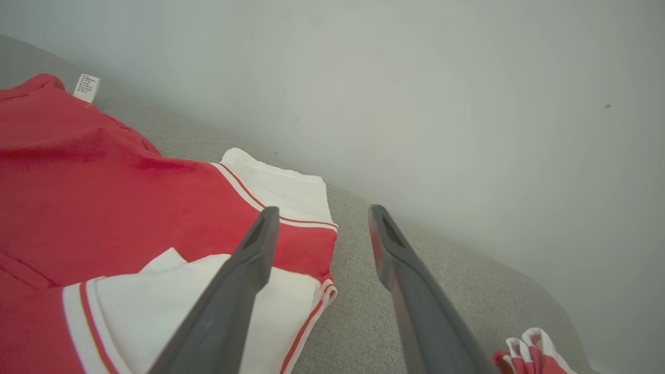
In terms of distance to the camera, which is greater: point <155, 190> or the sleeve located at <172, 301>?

Point <155, 190>

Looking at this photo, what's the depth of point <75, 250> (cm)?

17.3 centimeters

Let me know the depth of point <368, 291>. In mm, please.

228 millimeters

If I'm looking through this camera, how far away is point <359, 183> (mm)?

472 millimeters

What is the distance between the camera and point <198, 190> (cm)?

24.3 centimeters

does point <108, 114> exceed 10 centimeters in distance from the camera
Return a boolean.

True

